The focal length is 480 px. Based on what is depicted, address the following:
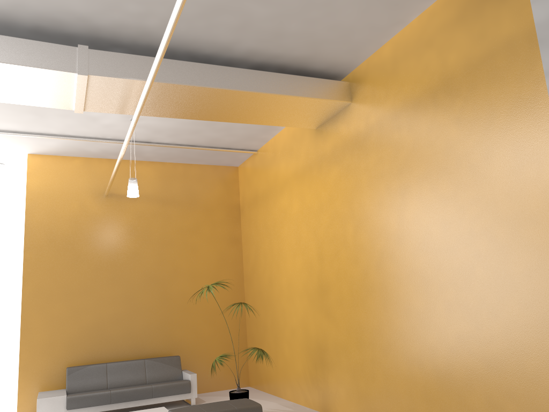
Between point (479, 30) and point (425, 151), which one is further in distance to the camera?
point (425, 151)

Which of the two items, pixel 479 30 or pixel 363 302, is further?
pixel 363 302

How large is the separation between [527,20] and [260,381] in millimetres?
7281

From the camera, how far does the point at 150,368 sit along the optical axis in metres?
8.28

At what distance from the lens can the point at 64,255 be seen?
8485 mm

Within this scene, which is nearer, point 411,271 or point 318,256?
point 411,271

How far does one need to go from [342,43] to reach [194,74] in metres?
1.77

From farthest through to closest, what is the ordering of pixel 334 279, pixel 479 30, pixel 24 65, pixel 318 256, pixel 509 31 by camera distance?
pixel 318 256, pixel 334 279, pixel 24 65, pixel 479 30, pixel 509 31

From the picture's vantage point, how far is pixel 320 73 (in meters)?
6.28

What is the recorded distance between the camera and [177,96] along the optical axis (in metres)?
5.62

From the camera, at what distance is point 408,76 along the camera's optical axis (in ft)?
17.3

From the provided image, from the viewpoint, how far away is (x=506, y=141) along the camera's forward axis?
4078 millimetres

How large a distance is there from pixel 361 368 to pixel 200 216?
4.90m

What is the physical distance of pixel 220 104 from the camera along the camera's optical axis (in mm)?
5974

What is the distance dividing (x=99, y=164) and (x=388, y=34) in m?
6.00

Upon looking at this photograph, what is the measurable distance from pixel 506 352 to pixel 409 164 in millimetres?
2116

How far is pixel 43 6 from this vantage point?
456 cm

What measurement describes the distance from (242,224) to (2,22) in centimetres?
600

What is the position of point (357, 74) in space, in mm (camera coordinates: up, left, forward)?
(1702, -1075, 6172)

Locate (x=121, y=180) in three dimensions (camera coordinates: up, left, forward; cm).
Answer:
(49, 295, 918)

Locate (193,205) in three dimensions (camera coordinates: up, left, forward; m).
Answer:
(0.02, 1.65, 9.66)

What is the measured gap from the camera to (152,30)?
5.08m

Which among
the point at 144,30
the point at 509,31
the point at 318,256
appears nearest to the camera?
the point at 509,31
